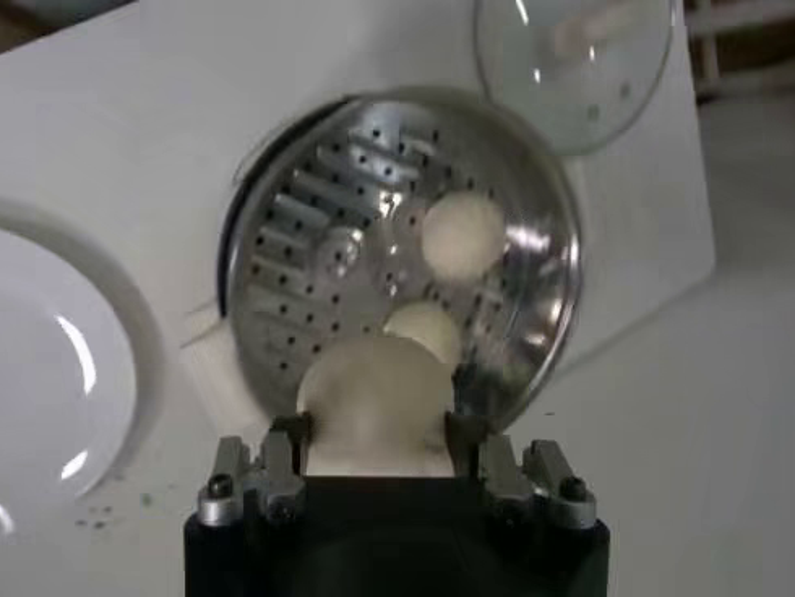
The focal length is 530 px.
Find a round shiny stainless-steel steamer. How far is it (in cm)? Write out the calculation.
Position in the image: (320, 268)
Endpoints: (224, 244), (580, 264)
Apparent span = sqrt((580 - 224)^2 + (264 - 244)^2) = 357 px
Actual span ≈ 29.2 cm
Distance from the camera = focal length * actual span / apparent span = 530 * 29.2 / 357 = 43.4 cm
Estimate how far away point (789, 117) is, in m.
1.195
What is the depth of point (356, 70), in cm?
55.7
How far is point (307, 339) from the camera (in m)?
0.454
